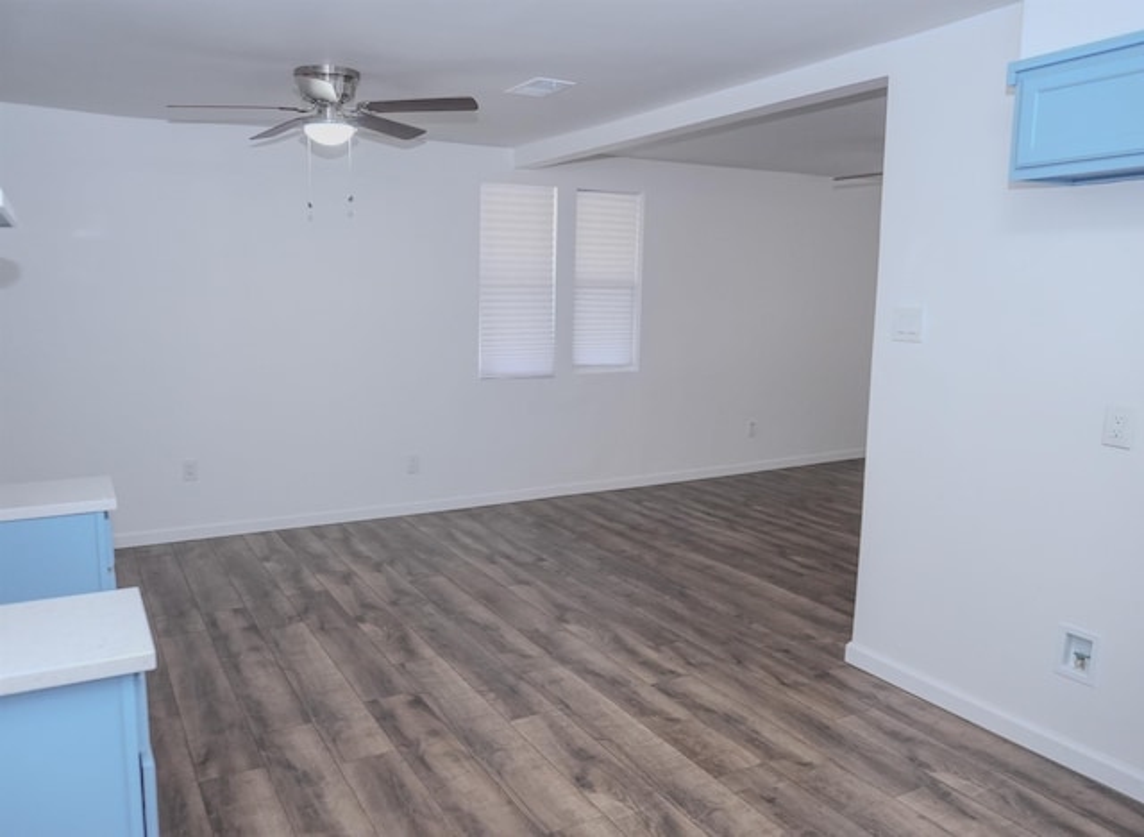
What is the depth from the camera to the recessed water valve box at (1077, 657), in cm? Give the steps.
Edge pixels: (1080, 628), (1073, 679)
True size across the line of sight: about 16.4 cm
Size in pixels = sqrt((1080 - 1073)^2 + (679 - 628)^2) = 51 px
Focal length: about 880 px
Depth = focal length * true size / size in pixels = 880 * 16.4 / 51 = 283.0 cm
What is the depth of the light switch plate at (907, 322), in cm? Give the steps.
Edge pixels: (908, 306), (908, 342)
True size across the line of sight: about 13.6 cm
Size in pixels = 342 - 306 = 36 px
Depth = focal length * true size / size in pixels = 880 * 13.6 / 36 = 332.4 cm
